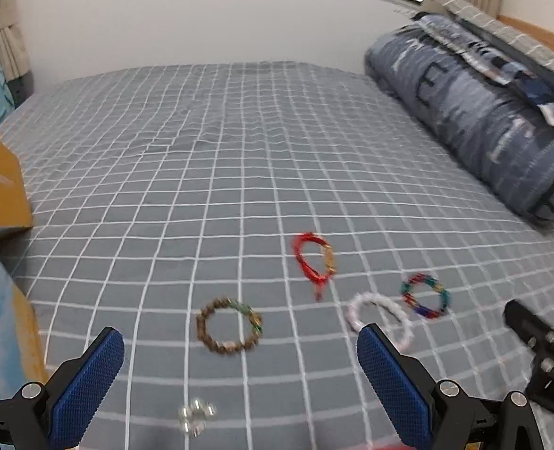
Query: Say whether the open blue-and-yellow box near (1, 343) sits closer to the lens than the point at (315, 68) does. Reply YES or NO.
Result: YES
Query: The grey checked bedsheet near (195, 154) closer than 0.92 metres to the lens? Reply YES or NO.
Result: YES
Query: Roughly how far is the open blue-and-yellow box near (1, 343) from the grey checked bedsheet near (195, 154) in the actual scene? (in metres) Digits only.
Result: 0.463
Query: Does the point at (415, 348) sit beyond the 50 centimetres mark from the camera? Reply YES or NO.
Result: NO
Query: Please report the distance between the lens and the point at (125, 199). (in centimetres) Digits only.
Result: 39.6
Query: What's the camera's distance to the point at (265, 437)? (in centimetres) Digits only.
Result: 17.9
